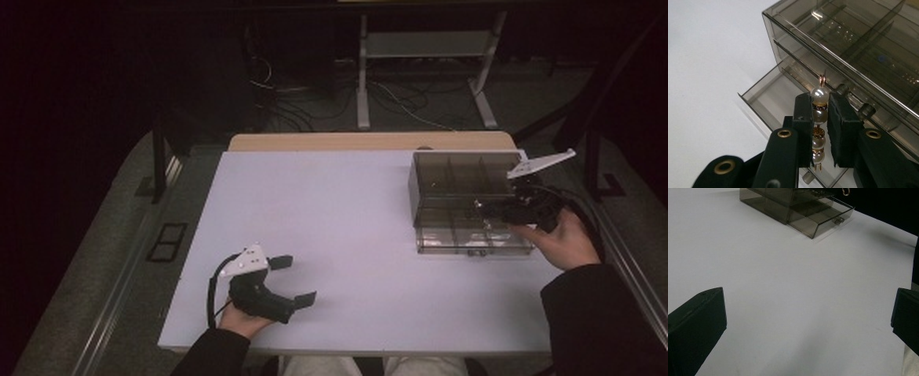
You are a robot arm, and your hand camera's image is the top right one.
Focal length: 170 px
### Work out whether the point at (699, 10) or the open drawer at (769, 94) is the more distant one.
point at (699, 10)

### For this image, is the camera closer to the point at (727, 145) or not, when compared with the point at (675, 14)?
yes

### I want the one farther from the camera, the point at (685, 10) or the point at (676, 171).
point at (685, 10)

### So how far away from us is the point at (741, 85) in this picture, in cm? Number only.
25.2

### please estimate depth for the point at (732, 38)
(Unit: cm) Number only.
29.3

